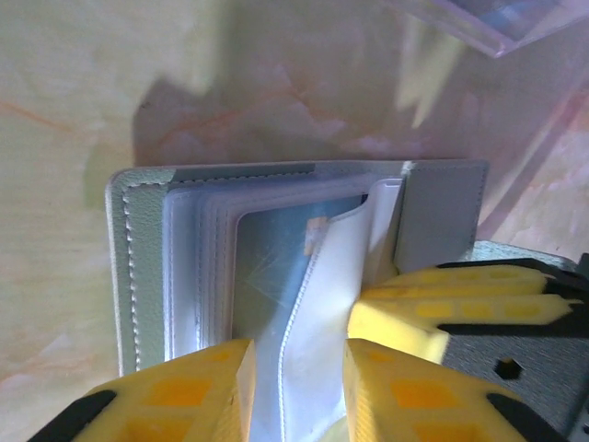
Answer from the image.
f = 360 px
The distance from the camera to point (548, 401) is 8.7 cm.
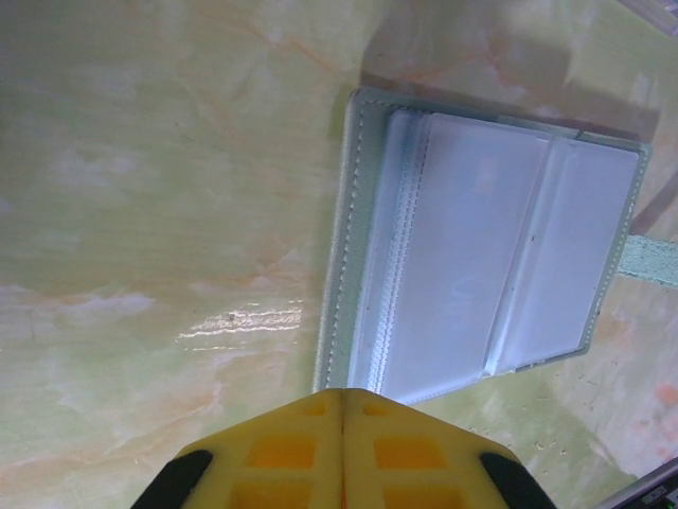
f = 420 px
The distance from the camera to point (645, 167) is 18.7 cm.
